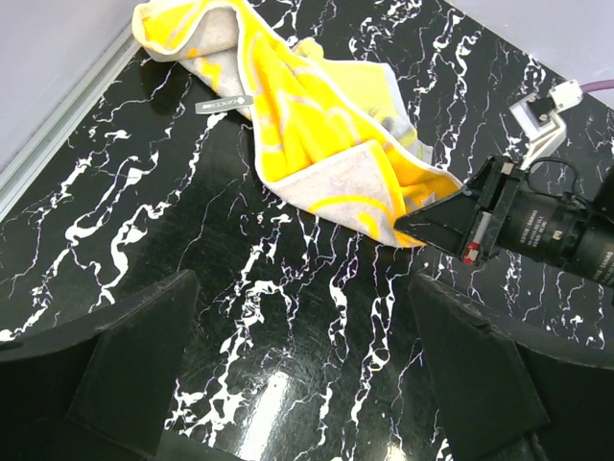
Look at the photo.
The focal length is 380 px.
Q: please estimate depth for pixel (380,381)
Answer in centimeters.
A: 39.1 cm
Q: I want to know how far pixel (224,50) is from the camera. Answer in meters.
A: 0.435 m
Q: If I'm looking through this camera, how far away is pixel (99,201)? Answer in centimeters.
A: 35.9 cm
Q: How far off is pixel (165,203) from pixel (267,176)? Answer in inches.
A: 4.2 in
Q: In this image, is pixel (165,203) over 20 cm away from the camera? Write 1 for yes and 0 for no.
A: 1
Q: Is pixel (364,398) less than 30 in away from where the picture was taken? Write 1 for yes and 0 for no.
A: 1
